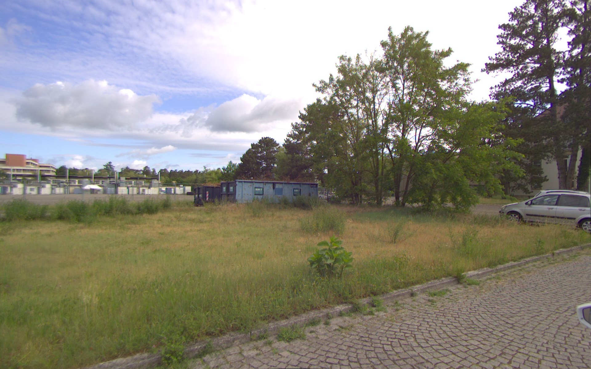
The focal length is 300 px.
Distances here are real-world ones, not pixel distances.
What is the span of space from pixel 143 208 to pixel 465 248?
13305 mm

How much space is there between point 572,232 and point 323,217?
788 cm

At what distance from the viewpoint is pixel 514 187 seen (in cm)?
5624

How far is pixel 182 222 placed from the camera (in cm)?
1159

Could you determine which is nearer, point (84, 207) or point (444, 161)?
point (84, 207)

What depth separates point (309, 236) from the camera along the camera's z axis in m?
8.98

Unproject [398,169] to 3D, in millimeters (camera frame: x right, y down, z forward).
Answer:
(5897, -990, 17732)

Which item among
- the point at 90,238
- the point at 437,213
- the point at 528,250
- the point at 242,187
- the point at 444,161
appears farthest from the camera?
the point at 242,187

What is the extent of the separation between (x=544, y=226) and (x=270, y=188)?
46.9 ft

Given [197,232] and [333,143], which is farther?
[333,143]

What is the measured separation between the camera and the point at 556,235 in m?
8.88

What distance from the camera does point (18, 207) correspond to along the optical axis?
38.6 ft

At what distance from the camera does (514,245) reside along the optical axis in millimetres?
7769

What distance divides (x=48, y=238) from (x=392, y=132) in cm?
1313

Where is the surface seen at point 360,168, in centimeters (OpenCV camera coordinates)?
(376, -106, 1813)

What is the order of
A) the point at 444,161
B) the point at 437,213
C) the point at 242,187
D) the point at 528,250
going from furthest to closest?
the point at 242,187 → the point at 444,161 → the point at 437,213 → the point at 528,250

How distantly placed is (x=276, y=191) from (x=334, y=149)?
469 cm

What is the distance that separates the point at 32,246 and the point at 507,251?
11.2m

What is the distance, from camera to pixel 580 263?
6344mm

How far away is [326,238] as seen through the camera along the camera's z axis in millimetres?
8864

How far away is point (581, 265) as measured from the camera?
6262 mm

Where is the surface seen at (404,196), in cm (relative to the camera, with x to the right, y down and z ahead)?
(574, 50, 1631)

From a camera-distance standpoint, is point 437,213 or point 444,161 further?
point 444,161
